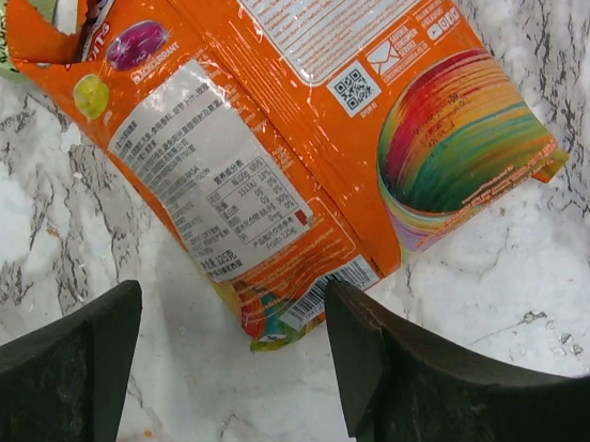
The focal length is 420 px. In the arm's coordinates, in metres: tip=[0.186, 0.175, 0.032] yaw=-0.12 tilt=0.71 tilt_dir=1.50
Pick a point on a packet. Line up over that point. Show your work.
Packet: at (310, 127)
Spot straight below the gripper: (232, 287)
Offset right in the image ≈ 0.024 m
Offset up in the image ≈ 0.053 m
Image right, in the arm's axes = (cos(yaw), sin(yaw)) = (cos(-0.12), sin(-0.12)) = (0.993, -0.120)
Image up, in the arm's axes = (-sin(yaw), cos(yaw)) = (0.120, 0.993)
Move = offset right × image right + offset up × image up = 0.024 × (0.993, -0.120) + 0.053 × (0.120, 0.993) = (0.030, 0.050) m
Target = tip + move = (0.186, 0.175) + (0.030, 0.050) = (0.216, 0.225) m
Distance to move = √(0.030² + 0.050²) = 0.058 m
Lined up before the move (within 0.02 m)? 0.058 ≥ 0.02, so no
